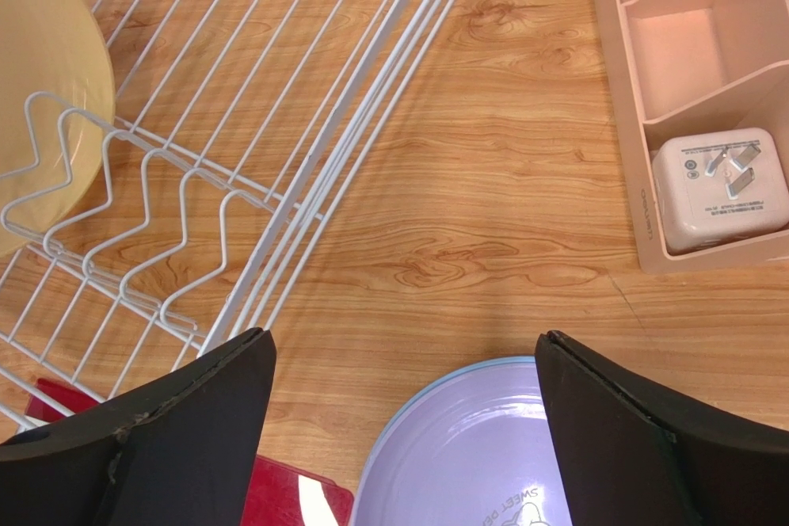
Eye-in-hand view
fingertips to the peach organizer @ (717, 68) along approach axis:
8.6 in
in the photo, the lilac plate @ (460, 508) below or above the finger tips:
below
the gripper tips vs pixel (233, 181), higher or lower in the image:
lower
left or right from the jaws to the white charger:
right
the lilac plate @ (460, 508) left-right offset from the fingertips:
1.3 in to the right
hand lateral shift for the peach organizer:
7.6 in to the right
